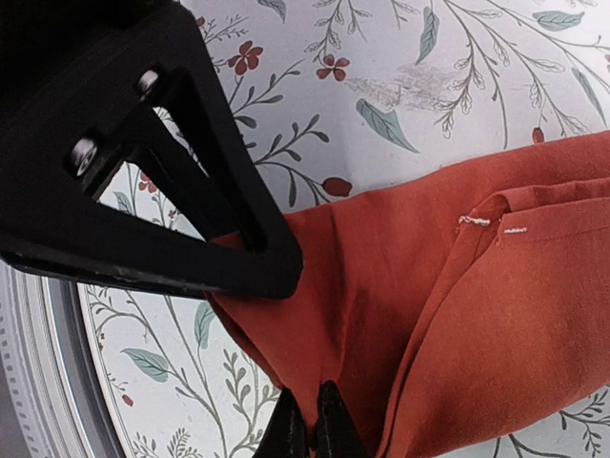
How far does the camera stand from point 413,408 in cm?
10.0

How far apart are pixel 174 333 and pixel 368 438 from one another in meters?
0.096

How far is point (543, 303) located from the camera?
9.2cm

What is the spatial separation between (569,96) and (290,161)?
4.94 inches

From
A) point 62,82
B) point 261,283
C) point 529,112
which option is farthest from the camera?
point 529,112

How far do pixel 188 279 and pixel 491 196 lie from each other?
3.97 inches

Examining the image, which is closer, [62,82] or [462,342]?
[62,82]

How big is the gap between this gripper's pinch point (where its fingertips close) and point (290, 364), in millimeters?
14

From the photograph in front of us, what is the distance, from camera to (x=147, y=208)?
0.489 feet

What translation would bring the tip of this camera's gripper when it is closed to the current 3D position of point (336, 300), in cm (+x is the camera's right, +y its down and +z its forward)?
(0.9, -2.8, 1.4)

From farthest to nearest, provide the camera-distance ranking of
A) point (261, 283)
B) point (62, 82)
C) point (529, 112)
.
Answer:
point (529, 112)
point (261, 283)
point (62, 82)

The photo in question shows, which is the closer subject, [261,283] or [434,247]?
[261,283]

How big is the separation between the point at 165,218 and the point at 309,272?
0.082 m

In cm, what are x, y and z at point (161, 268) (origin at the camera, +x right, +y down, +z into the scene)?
(-2.9, 0.8, 6.1)

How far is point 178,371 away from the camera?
0.438ft

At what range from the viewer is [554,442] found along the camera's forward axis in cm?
8.4

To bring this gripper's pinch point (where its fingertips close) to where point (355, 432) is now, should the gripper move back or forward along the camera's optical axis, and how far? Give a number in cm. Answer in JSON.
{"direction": "back", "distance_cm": 3.0}

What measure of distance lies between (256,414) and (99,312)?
0.105 m

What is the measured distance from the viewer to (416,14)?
12.2cm

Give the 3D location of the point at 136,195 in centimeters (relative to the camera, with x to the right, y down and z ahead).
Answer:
(-8.8, -1.6, 15.2)

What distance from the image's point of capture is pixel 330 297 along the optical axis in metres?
0.106

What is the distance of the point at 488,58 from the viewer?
0.111m

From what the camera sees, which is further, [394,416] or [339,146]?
[339,146]

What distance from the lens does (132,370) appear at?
14.2cm

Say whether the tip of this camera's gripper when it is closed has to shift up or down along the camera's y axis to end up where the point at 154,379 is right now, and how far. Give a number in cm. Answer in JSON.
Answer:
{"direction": "down", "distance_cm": 2.3}

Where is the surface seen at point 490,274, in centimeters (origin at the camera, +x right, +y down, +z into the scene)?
(6.5, 1.7, 10.1)

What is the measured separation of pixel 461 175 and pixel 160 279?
102mm
